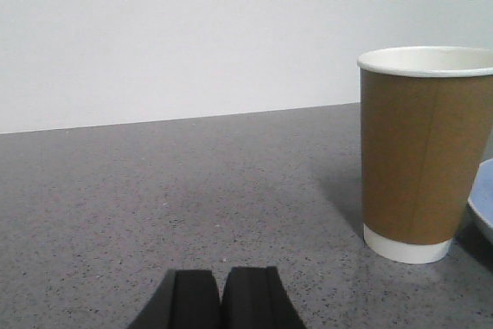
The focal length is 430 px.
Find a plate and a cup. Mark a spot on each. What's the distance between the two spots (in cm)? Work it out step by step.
Plate: at (487, 201), depth ≈ 33.4 cm
Cup: at (432, 99), depth ≈ 23.9 cm
Gap in the image plane ≈ 10.6 cm
Depth gap = 33.4 - 23.9 = 9.5 cm
Straight-line distance = √(gap in the image plane² + depth gap²) = √(10.6² + 9.5²) = 14.2 cm
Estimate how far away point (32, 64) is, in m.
0.60
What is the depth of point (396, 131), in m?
0.26
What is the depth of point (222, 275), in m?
0.30
